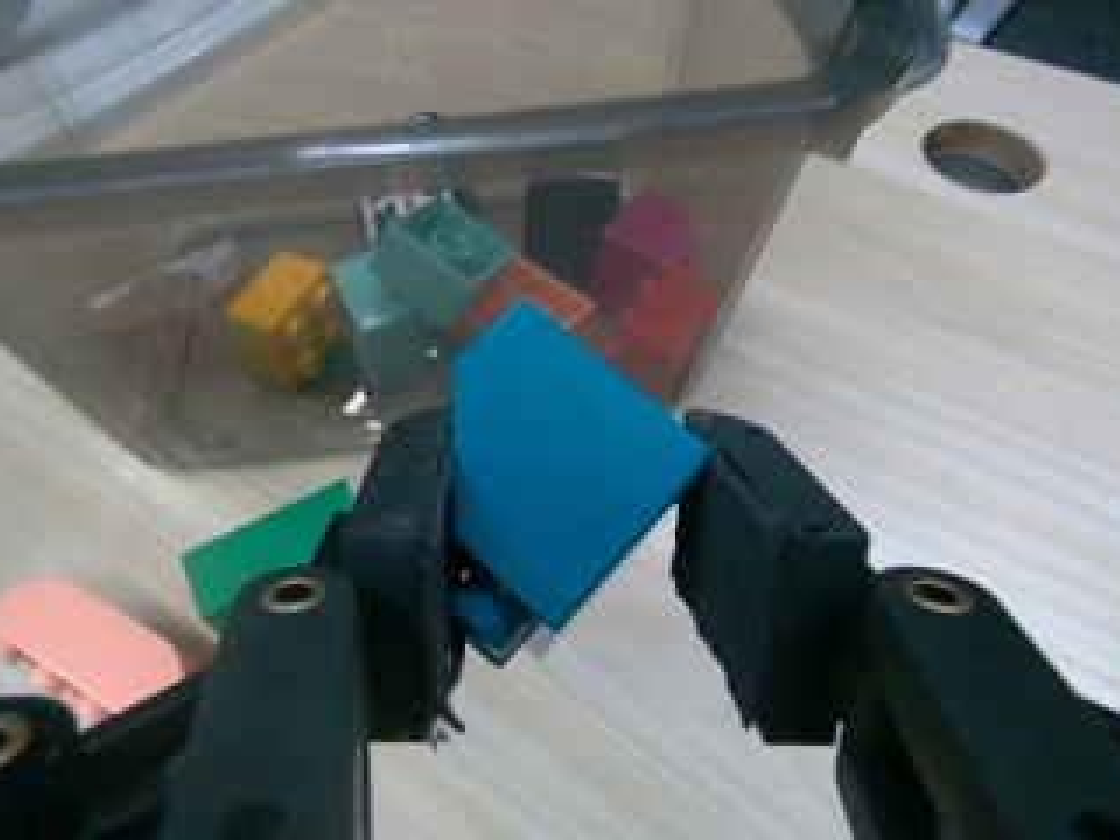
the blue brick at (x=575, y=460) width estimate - 2.9 centimetres.
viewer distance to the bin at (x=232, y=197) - 13.6 centimetres.
